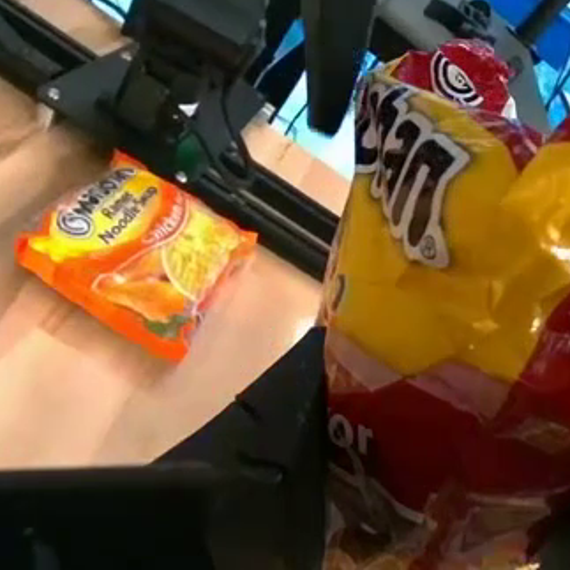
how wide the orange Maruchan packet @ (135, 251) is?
10.3 centimetres

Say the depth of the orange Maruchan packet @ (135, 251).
34.1 centimetres

